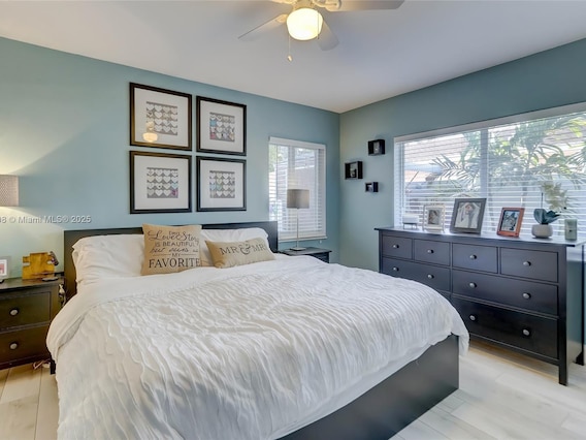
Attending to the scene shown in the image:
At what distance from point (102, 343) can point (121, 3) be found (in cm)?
209

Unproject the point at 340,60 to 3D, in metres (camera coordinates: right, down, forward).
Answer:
(0.43, -1.44, 2.92)

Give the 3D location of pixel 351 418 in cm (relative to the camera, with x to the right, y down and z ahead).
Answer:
(28, 96, 156)

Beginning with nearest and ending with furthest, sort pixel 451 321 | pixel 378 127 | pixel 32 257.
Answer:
1. pixel 451 321
2. pixel 32 257
3. pixel 378 127

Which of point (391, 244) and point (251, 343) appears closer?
point (251, 343)

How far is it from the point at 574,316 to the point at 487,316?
1.87ft

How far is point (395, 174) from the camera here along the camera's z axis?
402 cm

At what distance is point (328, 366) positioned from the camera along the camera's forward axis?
1.40 m

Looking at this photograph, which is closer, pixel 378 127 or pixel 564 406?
pixel 564 406

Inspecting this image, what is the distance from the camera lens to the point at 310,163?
4453 mm

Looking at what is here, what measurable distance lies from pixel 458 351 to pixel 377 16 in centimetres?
235

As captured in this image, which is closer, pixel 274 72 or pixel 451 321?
pixel 451 321

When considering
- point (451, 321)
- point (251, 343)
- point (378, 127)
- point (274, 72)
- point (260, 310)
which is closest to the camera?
point (251, 343)

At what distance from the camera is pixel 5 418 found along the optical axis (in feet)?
6.26

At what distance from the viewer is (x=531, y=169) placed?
9.59ft

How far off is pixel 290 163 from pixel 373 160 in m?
1.10

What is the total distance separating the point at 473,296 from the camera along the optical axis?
2851 millimetres

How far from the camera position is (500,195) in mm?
3122

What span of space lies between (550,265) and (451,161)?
1.48 metres

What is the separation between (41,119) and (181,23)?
4.76ft

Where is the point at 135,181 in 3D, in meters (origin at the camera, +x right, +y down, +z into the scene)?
(-1.52, -0.37, 3.09)

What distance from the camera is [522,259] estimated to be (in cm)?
254

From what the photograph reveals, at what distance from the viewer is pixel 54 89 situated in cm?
270
